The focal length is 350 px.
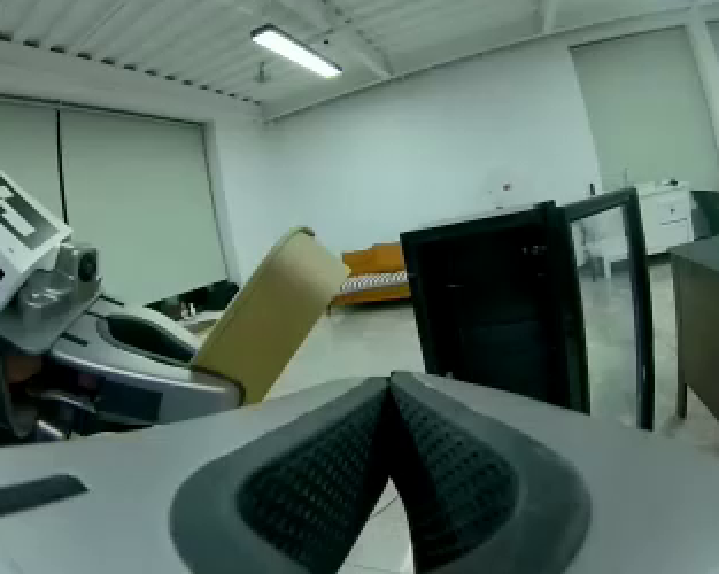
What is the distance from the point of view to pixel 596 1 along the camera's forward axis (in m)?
2.38

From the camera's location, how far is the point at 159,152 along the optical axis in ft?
10.94

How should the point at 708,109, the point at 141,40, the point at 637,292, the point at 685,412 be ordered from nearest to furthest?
1. the point at 637,292
2. the point at 685,412
3. the point at 141,40
4. the point at 708,109

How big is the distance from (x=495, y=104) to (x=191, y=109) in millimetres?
3472

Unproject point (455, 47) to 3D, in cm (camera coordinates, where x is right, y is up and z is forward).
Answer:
(108.4, 272.4, 325.2)

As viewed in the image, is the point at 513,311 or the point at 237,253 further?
the point at 237,253

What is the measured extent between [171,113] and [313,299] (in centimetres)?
403.8

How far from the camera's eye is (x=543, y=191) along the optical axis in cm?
344.1

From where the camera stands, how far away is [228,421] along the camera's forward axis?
87 mm

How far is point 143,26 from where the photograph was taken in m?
2.02

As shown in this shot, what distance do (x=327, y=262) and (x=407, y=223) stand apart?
3975 mm

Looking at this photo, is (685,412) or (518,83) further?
(518,83)

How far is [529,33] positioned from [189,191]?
431.2cm

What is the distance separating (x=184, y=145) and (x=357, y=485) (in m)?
4.37

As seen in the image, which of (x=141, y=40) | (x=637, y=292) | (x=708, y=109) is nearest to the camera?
(x=637, y=292)

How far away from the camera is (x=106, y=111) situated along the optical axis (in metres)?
2.76

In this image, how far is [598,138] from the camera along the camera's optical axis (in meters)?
3.14

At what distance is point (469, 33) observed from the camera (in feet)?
10.19

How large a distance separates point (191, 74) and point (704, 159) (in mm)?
5901

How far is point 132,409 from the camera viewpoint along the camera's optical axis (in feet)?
0.55

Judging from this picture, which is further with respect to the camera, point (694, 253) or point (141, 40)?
point (141, 40)

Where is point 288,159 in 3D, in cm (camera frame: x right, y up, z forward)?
(-99.4, 168.5, 445.4)

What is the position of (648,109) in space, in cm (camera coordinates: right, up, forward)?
(333.5, 189.1, 282.7)
